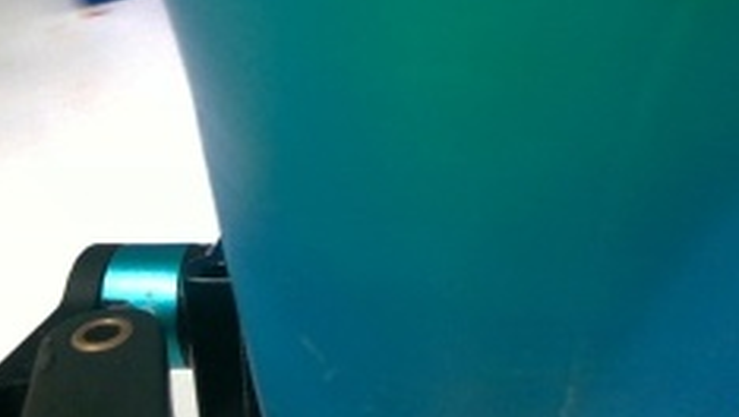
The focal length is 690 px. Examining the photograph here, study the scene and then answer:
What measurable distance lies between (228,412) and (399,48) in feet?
0.223

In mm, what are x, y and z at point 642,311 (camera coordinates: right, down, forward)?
(20, 8, 52)

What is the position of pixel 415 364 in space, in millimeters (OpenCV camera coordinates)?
(4, 13, 56)

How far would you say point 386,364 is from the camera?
0.188ft

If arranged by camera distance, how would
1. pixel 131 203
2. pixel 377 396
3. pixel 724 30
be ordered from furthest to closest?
pixel 131 203 → pixel 377 396 → pixel 724 30

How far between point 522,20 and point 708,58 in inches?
0.43

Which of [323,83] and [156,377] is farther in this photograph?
[156,377]

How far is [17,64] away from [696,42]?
35.8 centimetres

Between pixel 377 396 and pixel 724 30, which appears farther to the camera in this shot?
pixel 377 396

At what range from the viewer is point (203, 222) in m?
0.254

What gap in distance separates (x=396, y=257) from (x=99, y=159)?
25.9 centimetres

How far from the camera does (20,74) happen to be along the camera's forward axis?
1.076 ft

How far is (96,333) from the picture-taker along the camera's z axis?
2.80 inches

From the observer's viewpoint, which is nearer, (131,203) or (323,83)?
(323,83)

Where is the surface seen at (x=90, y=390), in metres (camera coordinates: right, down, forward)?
(-0.025, 0.016, 0.061)

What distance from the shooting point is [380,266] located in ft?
0.166

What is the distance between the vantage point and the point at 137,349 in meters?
0.068

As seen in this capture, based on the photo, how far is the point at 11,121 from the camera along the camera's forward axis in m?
0.301

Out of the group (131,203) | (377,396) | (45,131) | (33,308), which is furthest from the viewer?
(45,131)

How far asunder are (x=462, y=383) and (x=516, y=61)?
0.029m

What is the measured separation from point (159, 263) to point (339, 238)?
1.78 inches

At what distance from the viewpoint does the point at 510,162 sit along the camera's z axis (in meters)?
0.043

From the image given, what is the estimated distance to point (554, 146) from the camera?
0.042 m
